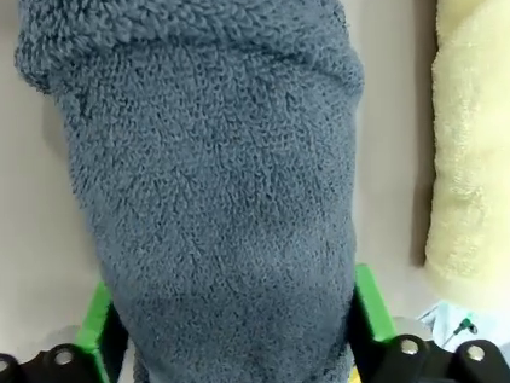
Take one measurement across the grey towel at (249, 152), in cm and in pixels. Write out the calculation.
Real size ≈ 6.5 cm
Edge pixels: (69, 152), (354, 152)
Apparent size = 354 - 69 = 285 px
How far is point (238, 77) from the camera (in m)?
0.081
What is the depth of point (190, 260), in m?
0.091
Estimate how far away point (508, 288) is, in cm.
19.6
